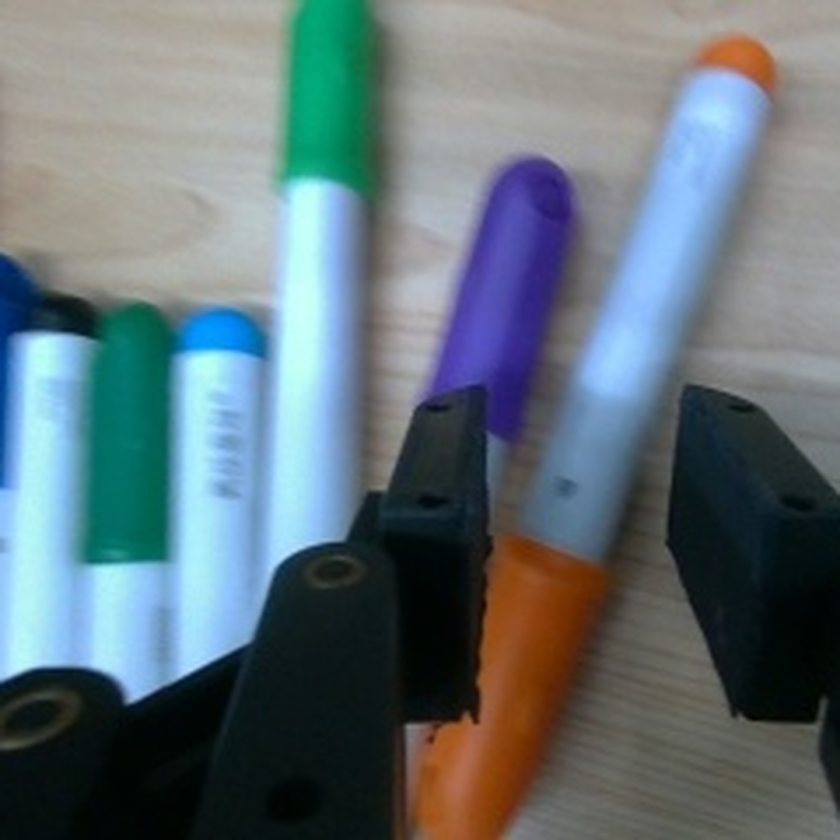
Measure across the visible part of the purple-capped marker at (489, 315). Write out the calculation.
True span: about 1.4 cm
Edge pixels: (458, 307), (542, 330)
Apparent span = sqrt((542 - 458)^2 + (330 - 307)^2) = 87 px
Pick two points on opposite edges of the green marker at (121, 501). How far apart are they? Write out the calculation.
True span: about 1.3 cm
Edge pixels: (90, 501), (167, 502)
Apparent span = sqrt((167 - 90)^2 + (502 - 501)^2) = 77 px
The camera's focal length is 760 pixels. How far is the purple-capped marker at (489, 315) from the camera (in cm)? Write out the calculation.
Depth = focal length * true span / apparent span = 760 * 1.4 / 87 = 12.2 cm
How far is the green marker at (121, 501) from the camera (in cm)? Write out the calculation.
Depth = focal length * true span / apparent span = 760 * 1.3 / 77 = 12.8 cm
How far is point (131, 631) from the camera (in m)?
0.12
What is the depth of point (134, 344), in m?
0.13
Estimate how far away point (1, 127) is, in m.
0.17
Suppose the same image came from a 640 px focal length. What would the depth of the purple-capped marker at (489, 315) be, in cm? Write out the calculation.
Depth = focal length * true span / apparent span = 640 * 1.4 / 87 = 10.3 cm
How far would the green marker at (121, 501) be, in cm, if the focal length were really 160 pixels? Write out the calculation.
Depth = focal length * true span / apparent span = 160 * 1.3 / 77 = 2.7 cm
